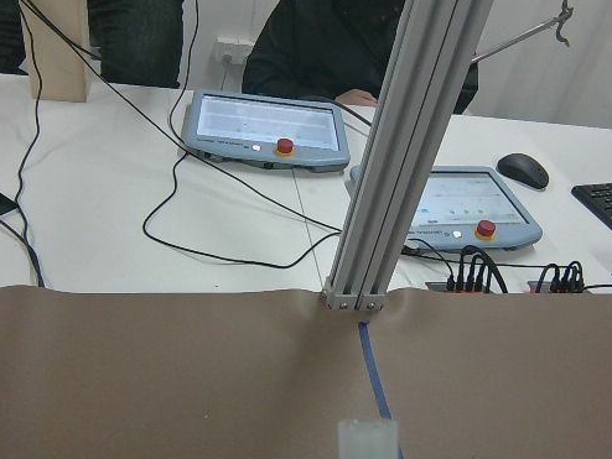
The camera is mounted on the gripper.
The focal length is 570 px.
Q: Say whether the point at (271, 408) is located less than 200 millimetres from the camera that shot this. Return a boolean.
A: False
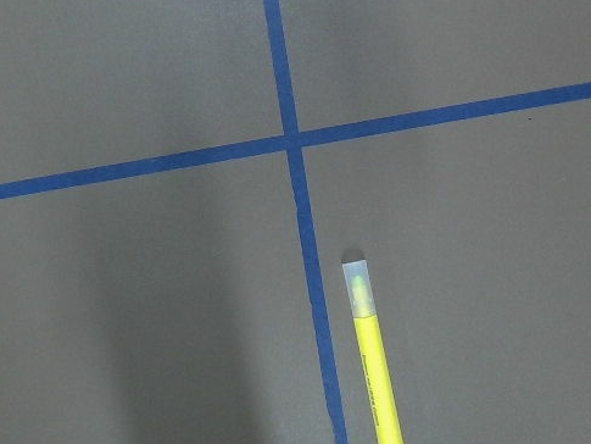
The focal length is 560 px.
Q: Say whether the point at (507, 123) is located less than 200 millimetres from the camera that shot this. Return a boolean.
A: False
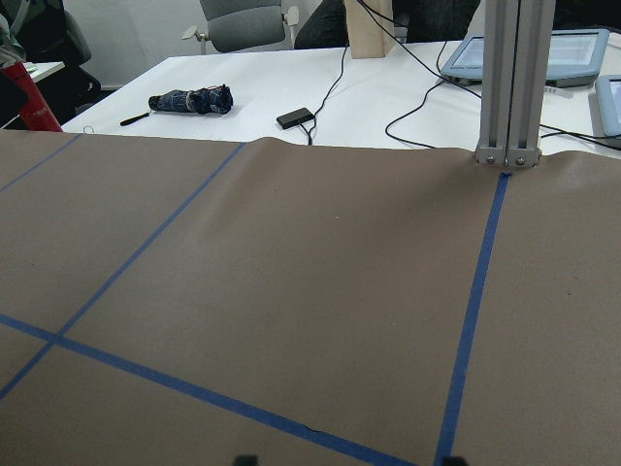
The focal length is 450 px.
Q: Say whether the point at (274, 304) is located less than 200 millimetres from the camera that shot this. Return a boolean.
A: False
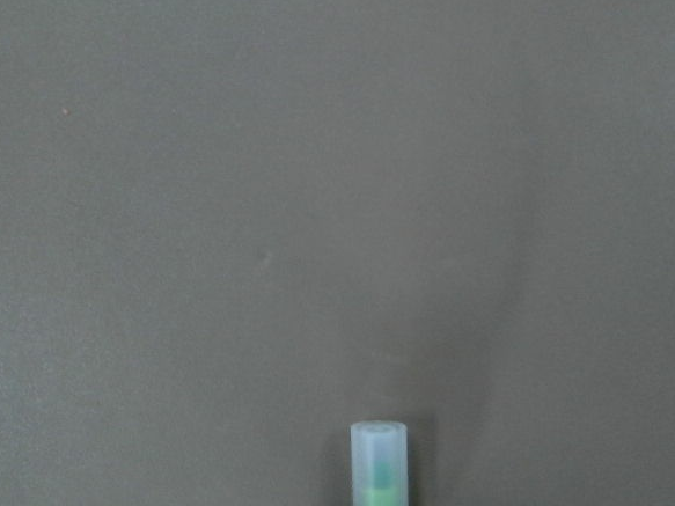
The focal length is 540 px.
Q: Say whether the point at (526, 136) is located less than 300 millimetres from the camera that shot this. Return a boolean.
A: True
